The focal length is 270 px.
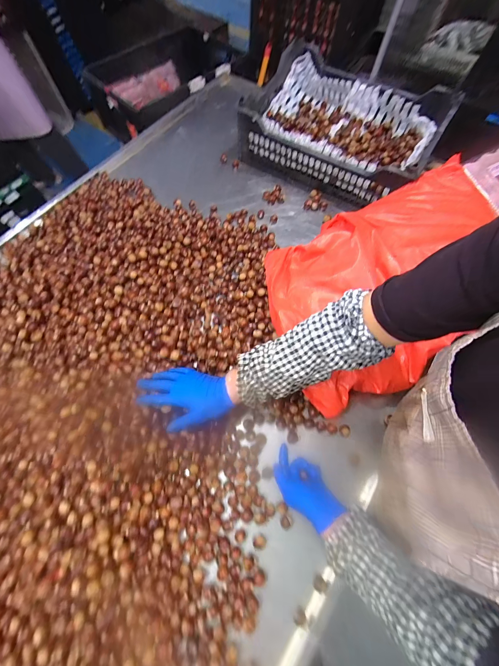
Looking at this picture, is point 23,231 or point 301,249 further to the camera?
point 23,231

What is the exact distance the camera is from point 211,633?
43.5cm

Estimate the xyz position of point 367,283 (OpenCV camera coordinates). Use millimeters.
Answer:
(236, -99, 549)

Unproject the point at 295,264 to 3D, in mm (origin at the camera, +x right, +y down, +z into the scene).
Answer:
(107, -157, 632)

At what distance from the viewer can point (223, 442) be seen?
0.546 m

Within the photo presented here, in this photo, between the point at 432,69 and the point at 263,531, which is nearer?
the point at 263,531

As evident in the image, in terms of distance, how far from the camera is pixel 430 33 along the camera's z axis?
1.636 metres

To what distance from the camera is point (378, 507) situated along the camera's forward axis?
18.18 inches

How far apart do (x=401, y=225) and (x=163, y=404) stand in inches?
24.61

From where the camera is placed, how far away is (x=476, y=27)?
1.592 m

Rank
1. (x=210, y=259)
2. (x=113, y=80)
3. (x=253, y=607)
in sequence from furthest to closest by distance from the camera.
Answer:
(x=113, y=80)
(x=210, y=259)
(x=253, y=607)

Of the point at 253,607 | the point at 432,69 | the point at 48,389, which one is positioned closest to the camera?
the point at 253,607

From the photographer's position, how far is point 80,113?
5.706 feet

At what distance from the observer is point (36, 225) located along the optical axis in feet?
2.404

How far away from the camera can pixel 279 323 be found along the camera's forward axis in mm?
583

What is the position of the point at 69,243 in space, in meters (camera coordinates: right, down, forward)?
(-0.473, -0.234, 0.717)

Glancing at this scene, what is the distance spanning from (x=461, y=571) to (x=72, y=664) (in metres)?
0.560

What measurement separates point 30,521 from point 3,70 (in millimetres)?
1744

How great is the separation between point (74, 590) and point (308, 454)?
0.438m

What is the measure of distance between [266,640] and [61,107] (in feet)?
8.438

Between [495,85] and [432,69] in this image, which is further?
[432,69]

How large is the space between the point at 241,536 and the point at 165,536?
133 mm

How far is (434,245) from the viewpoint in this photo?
552 mm
